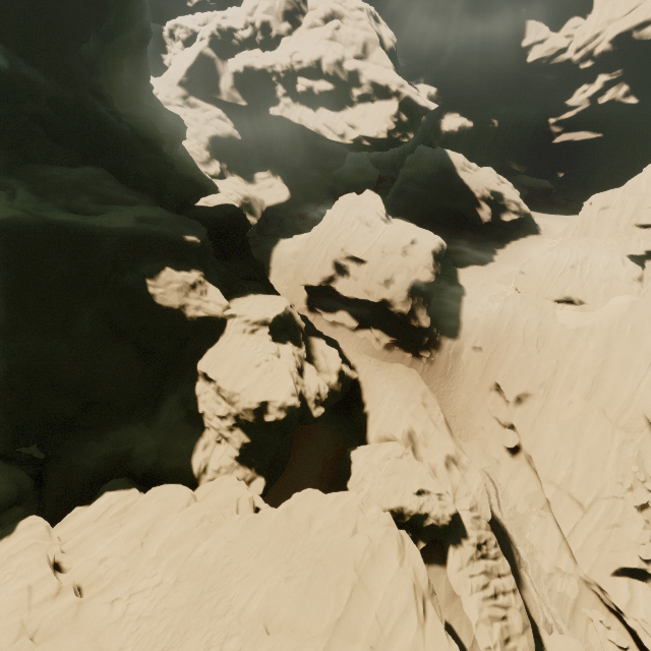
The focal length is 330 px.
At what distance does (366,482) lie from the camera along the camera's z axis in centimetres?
1742

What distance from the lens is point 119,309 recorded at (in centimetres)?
1842

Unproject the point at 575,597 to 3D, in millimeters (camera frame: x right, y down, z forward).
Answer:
(16279, 17738, 21219)

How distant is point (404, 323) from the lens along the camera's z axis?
33.7 meters

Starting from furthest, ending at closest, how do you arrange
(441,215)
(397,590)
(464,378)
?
(441,215) > (464,378) > (397,590)

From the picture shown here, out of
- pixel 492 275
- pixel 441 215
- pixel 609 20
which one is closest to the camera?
pixel 492 275

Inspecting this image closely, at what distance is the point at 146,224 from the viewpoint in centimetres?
1972

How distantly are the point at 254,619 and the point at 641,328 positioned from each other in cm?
3343

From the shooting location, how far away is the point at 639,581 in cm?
1981

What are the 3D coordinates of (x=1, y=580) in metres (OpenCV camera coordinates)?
(-9.95, 7.83, 10.00)

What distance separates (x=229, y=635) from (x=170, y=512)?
525cm

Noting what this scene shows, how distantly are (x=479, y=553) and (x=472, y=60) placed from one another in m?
85.4

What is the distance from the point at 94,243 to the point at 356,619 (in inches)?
864

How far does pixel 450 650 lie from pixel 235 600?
27.4 feet

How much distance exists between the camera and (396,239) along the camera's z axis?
3584 cm

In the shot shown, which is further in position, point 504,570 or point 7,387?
point 504,570

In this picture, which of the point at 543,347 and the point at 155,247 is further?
the point at 543,347

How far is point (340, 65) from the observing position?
1740 inches

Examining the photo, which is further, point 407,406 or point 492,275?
point 492,275

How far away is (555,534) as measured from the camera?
22.9m

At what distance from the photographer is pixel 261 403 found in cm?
1669

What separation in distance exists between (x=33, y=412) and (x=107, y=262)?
837cm

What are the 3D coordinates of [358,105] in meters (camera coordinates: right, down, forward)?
(4.48, -29.83, 44.09)
